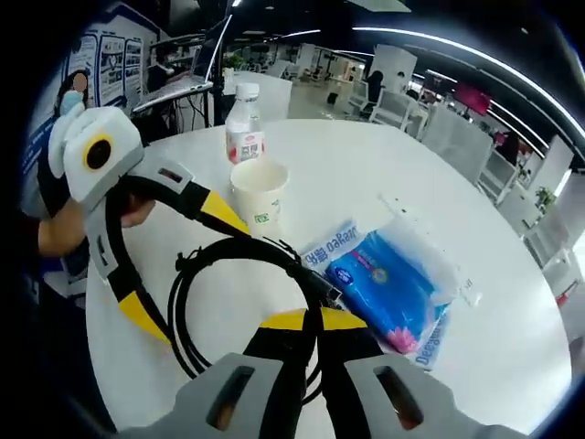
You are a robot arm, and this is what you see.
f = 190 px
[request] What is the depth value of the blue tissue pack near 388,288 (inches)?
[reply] 7.1 inches.
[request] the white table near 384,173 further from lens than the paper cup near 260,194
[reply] Yes.
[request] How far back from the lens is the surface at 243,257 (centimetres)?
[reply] 15.8 centimetres.
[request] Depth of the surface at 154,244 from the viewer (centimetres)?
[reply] 21.6 centimetres.
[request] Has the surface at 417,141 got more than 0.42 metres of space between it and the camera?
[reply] Yes.
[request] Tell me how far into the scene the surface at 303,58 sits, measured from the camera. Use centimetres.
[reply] 381.1 centimetres.
